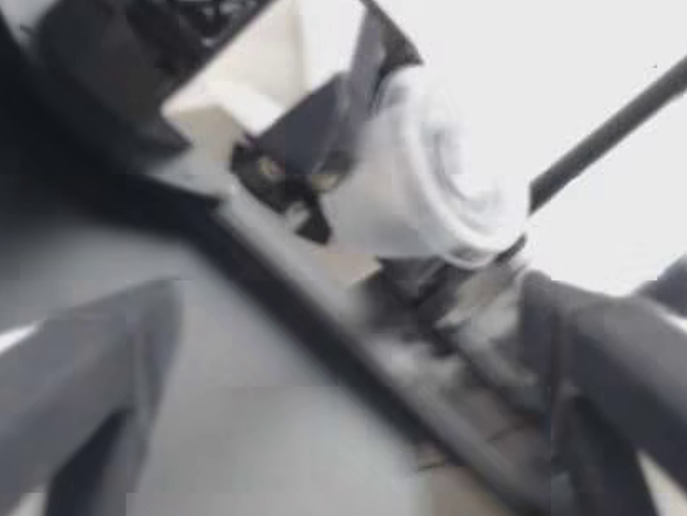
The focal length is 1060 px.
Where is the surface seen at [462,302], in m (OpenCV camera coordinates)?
(0.096, 0.036, 0.856)

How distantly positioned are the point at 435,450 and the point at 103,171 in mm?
291

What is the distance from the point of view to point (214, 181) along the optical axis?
2.110 ft

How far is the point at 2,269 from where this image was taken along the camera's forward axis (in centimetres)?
47.9

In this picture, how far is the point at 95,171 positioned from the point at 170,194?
0.143 ft

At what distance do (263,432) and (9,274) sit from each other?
160 millimetres

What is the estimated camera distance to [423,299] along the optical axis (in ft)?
2.79

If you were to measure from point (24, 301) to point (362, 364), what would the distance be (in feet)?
0.89

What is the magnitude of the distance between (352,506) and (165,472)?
0.14m

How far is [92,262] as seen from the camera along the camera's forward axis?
53.9 centimetres

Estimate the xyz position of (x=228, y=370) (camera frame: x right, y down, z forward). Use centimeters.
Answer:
(-6.2, 6.1, 57.4)

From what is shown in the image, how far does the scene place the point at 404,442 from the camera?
69.1cm

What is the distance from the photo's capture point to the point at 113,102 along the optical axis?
58.2 cm

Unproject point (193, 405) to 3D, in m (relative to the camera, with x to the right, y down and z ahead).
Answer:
(-0.074, 0.073, 0.526)

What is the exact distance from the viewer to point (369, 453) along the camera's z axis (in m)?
0.64

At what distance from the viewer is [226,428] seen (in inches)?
21.16

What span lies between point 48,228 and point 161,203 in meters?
0.10

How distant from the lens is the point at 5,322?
1.495 ft
